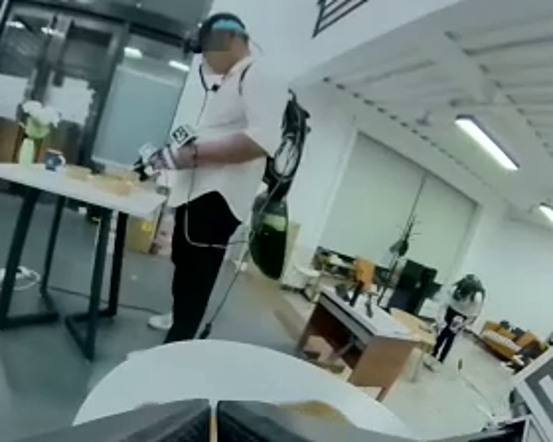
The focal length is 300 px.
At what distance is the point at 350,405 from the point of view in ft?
1.442

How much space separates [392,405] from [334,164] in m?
3.080

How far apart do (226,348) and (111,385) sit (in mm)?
214

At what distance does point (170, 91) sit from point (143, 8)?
45.02 inches

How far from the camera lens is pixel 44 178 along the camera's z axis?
92.4 centimetres

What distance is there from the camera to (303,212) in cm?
420.9

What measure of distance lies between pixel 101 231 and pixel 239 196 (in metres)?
0.571

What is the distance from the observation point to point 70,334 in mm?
1147

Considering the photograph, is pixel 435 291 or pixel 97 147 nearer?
pixel 97 147

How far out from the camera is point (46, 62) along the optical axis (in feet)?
9.132

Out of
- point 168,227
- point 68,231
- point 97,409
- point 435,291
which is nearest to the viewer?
point 97,409

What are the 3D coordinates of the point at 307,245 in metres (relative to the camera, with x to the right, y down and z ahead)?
(0.444, 0.351, 4.337)

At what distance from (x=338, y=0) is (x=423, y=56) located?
4.895 feet

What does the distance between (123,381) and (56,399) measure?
91.1 centimetres

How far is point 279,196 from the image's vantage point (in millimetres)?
1259

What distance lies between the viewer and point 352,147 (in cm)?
429.4

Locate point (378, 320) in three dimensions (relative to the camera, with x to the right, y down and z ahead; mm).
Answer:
(639, 596, 1780)

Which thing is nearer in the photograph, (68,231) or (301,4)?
(68,231)

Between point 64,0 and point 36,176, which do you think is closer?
point 36,176

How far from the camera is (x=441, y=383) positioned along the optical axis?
2.964 m

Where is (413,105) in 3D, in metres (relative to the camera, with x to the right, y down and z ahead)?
(1.757, -1.460, 3.690)

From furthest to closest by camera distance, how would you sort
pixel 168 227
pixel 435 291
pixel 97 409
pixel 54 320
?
pixel 435 291 > pixel 168 227 > pixel 54 320 > pixel 97 409

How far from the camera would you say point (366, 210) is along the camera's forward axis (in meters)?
4.672
